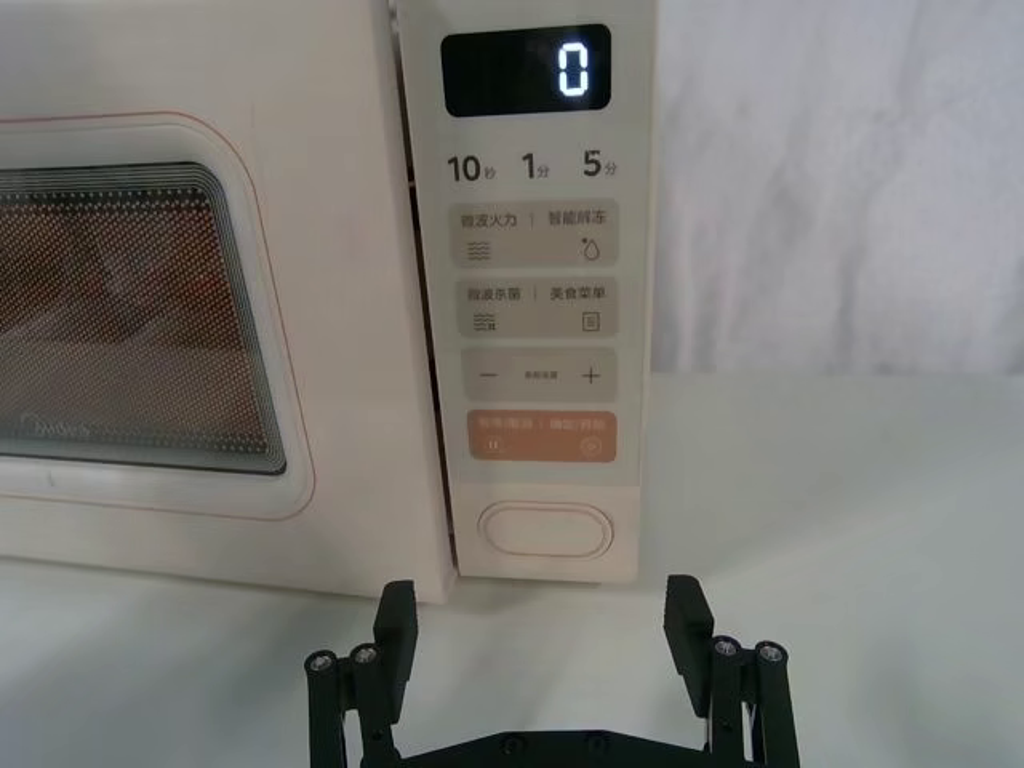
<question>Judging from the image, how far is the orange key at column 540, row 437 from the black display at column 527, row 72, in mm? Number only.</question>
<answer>129</answer>
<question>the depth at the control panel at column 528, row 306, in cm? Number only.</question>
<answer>23</answer>
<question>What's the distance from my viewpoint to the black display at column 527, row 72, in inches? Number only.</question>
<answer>8</answer>
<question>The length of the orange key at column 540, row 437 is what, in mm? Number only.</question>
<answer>59</answer>
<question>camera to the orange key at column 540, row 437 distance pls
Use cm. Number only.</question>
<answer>25</answer>
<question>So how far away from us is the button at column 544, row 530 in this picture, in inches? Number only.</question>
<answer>11</answer>
